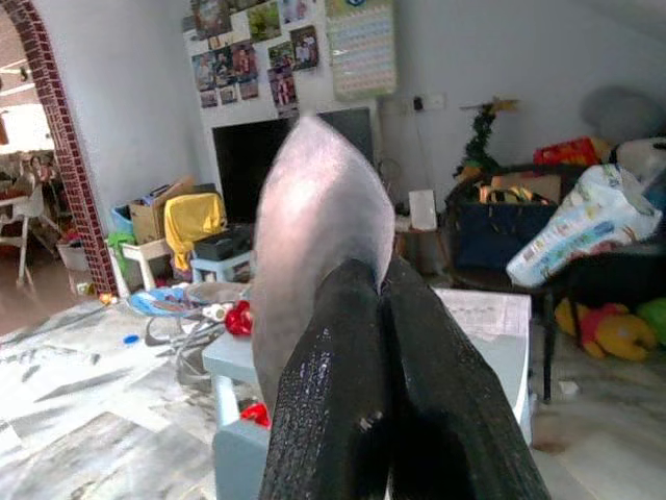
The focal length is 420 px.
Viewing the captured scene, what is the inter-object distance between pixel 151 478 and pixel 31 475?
0.401 meters

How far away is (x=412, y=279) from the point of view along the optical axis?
79mm

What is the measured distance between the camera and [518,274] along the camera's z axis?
131.6cm

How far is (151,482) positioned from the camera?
1.227 metres

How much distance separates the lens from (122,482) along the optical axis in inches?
48.80

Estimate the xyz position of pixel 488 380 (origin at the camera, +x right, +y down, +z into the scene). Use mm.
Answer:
(24, 20, 63)

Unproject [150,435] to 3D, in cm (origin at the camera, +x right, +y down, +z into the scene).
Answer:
(-60.9, 63.9, 140.7)

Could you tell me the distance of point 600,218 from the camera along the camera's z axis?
1.163 metres

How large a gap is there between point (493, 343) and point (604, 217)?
0.538m

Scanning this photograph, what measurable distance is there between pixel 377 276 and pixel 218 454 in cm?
53.6

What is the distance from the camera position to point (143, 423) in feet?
4.809

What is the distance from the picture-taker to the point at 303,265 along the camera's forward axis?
0.101 meters

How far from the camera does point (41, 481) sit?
1.281 meters

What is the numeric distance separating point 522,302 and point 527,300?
0.018 metres

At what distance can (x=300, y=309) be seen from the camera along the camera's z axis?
3.96 inches

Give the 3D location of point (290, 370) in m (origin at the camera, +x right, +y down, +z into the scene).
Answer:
(-0.006, 0.019, 0.064)

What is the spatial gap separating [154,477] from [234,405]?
1.416ft
